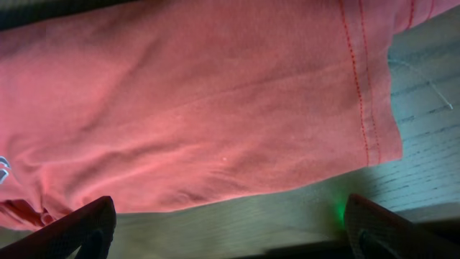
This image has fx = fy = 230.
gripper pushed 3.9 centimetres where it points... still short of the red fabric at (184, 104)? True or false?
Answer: True
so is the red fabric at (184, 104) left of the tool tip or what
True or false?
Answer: True
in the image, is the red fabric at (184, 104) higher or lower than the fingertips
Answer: Higher
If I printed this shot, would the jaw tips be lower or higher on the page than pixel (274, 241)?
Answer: Higher
